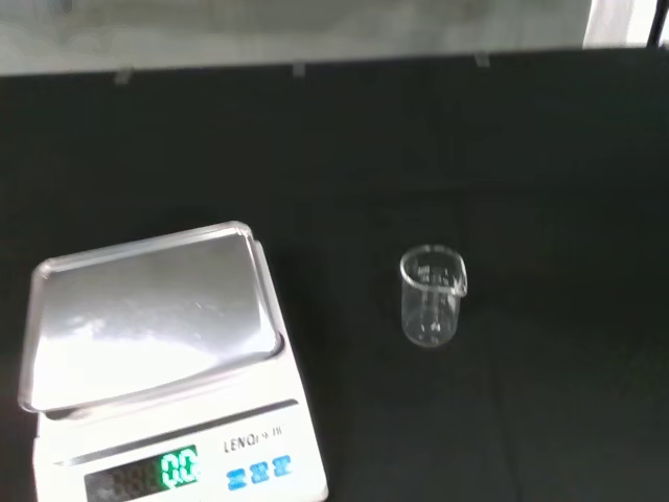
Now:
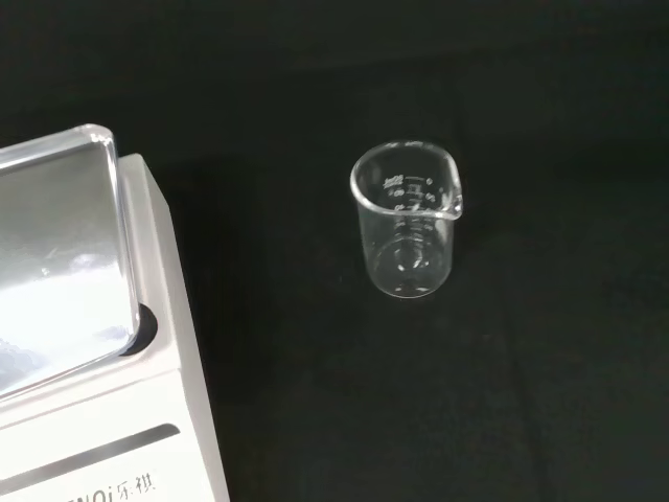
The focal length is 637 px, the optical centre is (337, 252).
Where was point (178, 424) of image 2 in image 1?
[297, 399]
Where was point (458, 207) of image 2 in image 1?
[465, 288]
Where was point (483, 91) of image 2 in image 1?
[480, 216]
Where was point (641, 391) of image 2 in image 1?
[571, 410]
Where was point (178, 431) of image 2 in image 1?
[297, 403]
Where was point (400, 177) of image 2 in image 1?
[428, 268]
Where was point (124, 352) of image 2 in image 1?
[268, 356]
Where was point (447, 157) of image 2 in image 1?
[460, 258]
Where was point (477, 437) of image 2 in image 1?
[469, 430]
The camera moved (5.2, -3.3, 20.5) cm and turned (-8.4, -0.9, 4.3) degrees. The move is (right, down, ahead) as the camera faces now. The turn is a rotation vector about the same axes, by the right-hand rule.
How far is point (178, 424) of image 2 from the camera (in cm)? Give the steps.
Match in image 1: (297, 399)
Lens distortion: small
Without the rotation = (297, 399) rotated by (8.4, 0.9, -4.3) degrees = (315, 305)
Shift in x = 315 - 178 = 137 px
Pixels from centre = 315 - 337 = -22 px
Depth = (focal length * move right - pixels from centre * move ahead) / shift = (637 * 5.2 - (-22) * 20.5) / 137 = (3312.4 - (-451)) / 137 = 3763.4 / 137 = 27.5 cm
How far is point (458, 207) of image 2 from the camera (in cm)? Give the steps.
Match in image 1: (465, 288)
Lens distortion: small
Without the rotation = (465, 288) rotated by (8.4, 0.9, -4.3) degrees = (475, 184)
Shift in y = 184 - 207 = -23 px
Pixels from centre = 184 - 252 = -68 px
Depth = (focal length * move down - pixels from centre * move ahead) / shift = (637 * (-3.3) - (-68) * 20.5) / (-23) = (-2102.1 - (-1394)) / (-23) = -708.1 / (-23) = 30.8 cm
